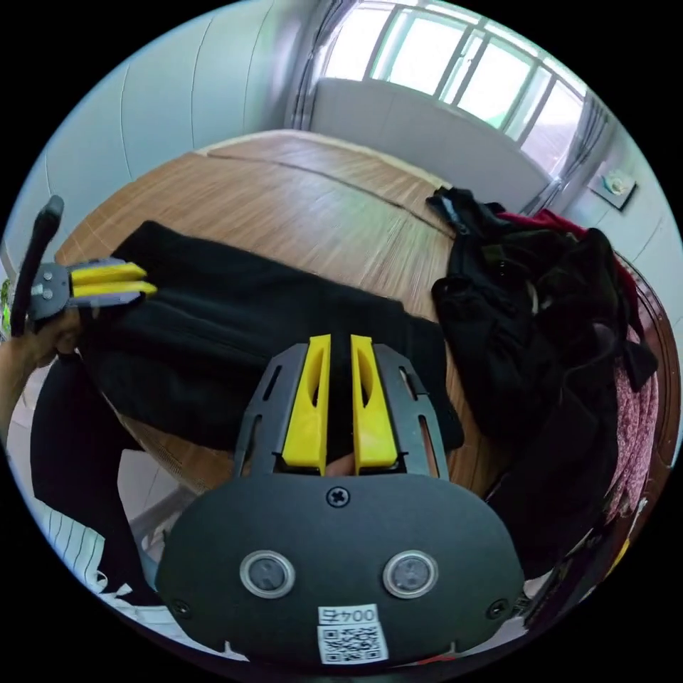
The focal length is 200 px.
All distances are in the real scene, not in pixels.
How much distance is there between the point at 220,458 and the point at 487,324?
461 mm

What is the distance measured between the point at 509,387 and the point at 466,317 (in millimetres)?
149

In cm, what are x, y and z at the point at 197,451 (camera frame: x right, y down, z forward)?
(-15.8, 11.4, 16.3)

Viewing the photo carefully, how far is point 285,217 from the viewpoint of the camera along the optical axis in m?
0.367

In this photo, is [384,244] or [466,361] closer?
[466,361]

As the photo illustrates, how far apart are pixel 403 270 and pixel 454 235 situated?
35.8 cm

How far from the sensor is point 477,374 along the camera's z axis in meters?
0.272

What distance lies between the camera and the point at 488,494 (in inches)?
8.02

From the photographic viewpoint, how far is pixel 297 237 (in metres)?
0.343

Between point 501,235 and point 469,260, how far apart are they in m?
0.177

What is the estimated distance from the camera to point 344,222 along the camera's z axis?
40.2 cm

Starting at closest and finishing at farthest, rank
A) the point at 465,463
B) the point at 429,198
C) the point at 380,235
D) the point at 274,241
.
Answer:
1. the point at 465,463
2. the point at 274,241
3. the point at 380,235
4. the point at 429,198

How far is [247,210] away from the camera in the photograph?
0.353 m

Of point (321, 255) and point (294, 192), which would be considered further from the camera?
point (294, 192)

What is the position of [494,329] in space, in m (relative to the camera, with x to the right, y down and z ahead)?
(0.287, -0.032, 0.305)

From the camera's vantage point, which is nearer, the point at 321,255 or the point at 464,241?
the point at 321,255

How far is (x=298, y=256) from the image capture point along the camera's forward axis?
12.63 inches

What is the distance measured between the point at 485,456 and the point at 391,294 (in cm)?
32.1

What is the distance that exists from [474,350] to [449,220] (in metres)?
0.531

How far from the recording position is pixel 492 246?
43.6cm

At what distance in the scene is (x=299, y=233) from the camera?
0.351 metres

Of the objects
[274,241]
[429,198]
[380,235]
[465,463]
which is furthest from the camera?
[429,198]

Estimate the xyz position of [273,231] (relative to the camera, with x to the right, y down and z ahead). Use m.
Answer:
(-0.135, -0.226, 0.337)
